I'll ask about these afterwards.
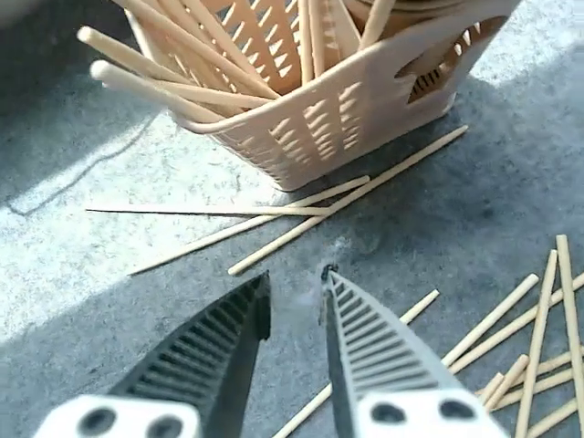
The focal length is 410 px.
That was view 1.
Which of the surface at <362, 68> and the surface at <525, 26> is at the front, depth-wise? surface at <362, 68>
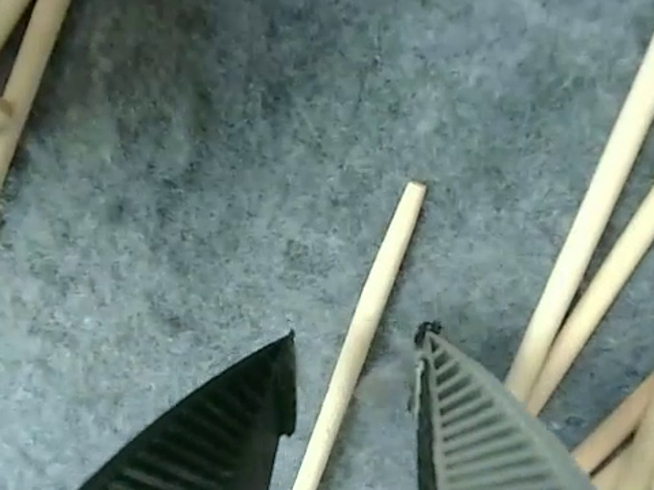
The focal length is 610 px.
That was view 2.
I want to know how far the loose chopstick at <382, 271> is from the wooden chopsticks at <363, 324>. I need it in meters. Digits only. 0.014
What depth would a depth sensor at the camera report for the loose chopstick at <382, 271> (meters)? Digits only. 0.135
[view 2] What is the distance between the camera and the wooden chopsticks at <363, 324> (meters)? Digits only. 0.139
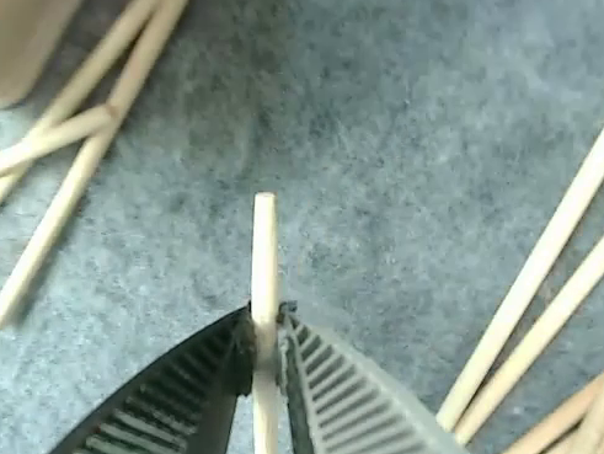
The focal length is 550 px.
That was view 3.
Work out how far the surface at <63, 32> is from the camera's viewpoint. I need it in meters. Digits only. 0.153
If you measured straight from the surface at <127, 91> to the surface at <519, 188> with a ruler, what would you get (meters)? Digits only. 0.108
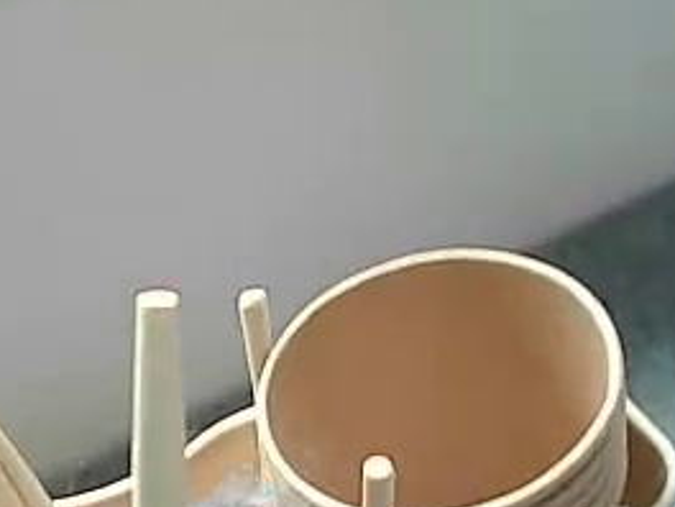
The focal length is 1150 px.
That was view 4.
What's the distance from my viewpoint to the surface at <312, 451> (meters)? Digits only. 0.274
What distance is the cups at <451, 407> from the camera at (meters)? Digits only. 0.292
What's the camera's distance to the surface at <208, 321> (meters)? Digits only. 0.507
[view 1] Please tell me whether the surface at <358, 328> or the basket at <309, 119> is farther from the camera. basket at <309, 119>
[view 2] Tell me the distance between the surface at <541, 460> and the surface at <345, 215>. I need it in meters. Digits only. 0.065
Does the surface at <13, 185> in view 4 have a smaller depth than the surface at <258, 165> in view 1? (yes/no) no
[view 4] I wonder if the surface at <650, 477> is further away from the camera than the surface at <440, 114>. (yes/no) no
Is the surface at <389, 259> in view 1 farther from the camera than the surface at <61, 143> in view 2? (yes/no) yes
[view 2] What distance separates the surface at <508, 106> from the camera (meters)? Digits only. 0.123
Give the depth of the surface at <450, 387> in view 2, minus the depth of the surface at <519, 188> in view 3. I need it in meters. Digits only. -0.037
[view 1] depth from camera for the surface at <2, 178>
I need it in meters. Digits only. 0.338
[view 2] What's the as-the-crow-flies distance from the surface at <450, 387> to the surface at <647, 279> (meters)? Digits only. 0.052
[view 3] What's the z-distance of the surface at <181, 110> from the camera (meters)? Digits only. 0.154
